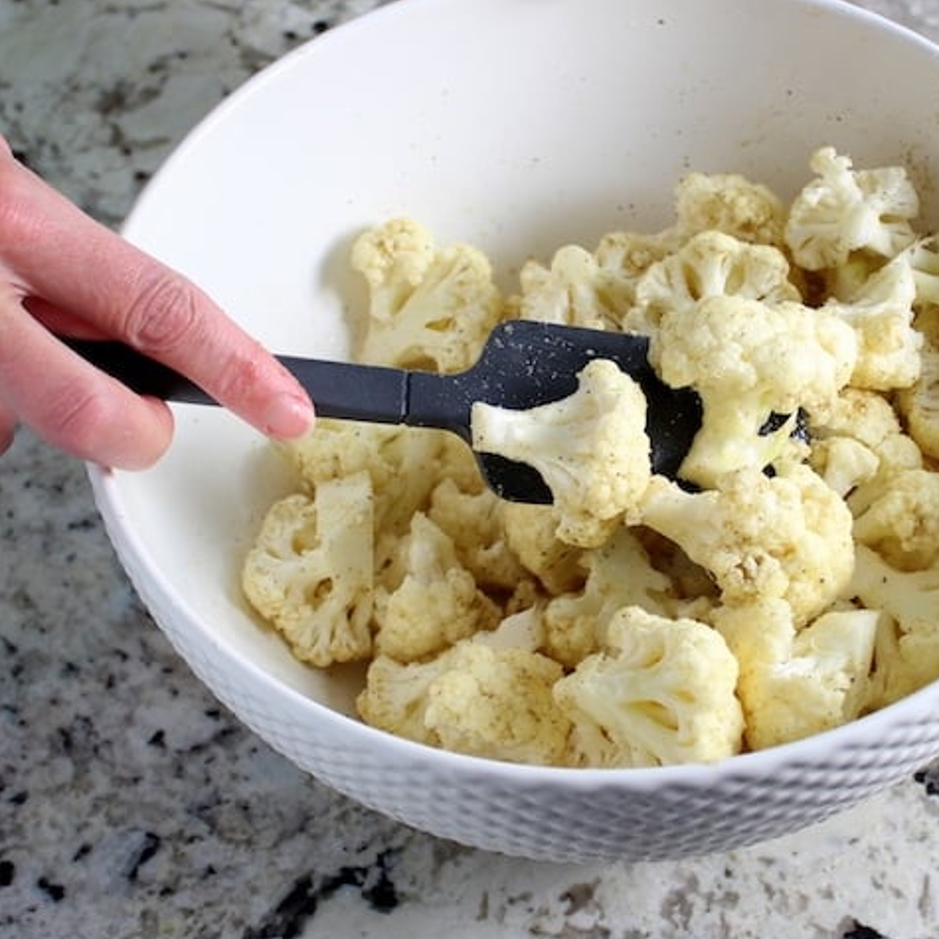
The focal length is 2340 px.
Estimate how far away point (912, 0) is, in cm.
78.8
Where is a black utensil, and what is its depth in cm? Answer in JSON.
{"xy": [453, 396], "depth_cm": 58.8}
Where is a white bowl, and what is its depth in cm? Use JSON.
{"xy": [560, 172], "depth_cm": 68.3}
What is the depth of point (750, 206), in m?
0.65
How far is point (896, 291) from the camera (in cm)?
62.3
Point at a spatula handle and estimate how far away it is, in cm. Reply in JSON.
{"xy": [315, 380], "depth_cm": 56.9}
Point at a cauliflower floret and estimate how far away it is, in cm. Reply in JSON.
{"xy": [760, 534], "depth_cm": 56.4}
